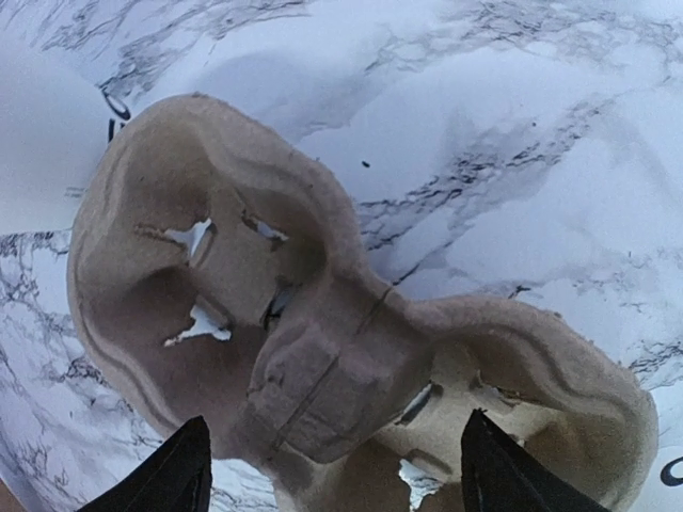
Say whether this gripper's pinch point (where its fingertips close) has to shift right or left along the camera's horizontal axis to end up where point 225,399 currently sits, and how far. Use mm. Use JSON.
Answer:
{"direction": "left", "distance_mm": 40}

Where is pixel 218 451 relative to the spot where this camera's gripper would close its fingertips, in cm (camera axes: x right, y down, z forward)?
(-3.7, 1.1, 0.8)

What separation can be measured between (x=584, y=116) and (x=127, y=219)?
175 millimetres

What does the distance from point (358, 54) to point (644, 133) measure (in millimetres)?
122

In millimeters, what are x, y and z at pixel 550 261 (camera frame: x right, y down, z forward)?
(78, 3, 117)

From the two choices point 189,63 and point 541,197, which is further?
point 189,63

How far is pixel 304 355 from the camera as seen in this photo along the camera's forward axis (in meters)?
0.091

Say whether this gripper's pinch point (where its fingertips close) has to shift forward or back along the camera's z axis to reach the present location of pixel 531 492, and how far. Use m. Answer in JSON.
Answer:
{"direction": "back", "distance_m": 0.039}

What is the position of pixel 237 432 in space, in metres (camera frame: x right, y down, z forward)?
(-0.029, 0.054, 0.099)

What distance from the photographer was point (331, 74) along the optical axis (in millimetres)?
136

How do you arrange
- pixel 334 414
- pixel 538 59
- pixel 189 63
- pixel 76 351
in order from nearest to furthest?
pixel 334 414 → pixel 538 59 → pixel 189 63 → pixel 76 351

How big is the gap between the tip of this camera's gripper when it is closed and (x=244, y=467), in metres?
0.082

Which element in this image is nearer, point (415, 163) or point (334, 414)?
point (334, 414)

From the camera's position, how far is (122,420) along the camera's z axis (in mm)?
166

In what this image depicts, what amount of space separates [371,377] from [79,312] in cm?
10.9

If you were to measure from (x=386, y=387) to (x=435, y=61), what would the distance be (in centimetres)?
11.8

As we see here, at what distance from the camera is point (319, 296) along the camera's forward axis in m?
0.096

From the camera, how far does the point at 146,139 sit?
109 mm

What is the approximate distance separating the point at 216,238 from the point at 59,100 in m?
0.084

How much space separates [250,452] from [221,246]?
0.268ft

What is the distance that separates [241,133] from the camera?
3.87 inches

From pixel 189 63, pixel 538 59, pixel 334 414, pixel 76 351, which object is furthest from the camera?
pixel 76 351

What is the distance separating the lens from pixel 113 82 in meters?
0.168

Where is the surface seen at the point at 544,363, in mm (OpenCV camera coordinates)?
(53, 28, 79)

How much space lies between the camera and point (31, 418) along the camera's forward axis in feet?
0.643

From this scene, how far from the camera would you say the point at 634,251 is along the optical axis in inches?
4.22

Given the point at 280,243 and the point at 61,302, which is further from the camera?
the point at 61,302
